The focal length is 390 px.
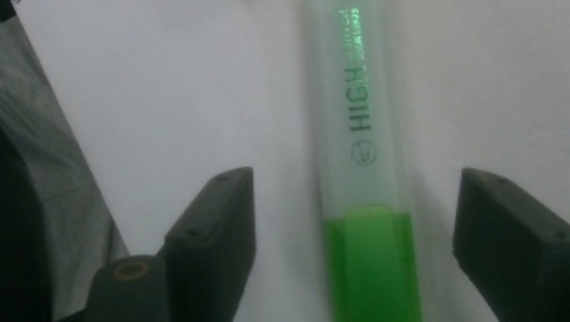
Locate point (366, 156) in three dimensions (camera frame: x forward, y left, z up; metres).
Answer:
(0.107, -0.023, 0.001)

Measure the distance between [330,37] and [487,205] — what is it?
2.58 inches

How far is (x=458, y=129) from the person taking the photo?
119mm

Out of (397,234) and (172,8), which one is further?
(172,8)

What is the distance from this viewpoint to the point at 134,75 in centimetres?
13.8

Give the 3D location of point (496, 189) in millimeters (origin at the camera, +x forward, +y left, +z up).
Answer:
(77, -44, -6)

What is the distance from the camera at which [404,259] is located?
0.102 m

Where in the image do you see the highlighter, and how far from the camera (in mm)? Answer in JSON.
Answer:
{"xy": [359, 132], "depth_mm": 108}

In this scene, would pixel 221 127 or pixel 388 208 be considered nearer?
pixel 388 208

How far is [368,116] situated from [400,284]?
0.046 meters

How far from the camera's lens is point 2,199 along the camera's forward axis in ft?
0.837

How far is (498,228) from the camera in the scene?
0.073 meters

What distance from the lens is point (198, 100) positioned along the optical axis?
5.25 inches

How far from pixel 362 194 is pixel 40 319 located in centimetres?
24.1

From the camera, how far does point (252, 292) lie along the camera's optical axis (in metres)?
0.120

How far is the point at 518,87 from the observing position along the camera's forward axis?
0.119 meters
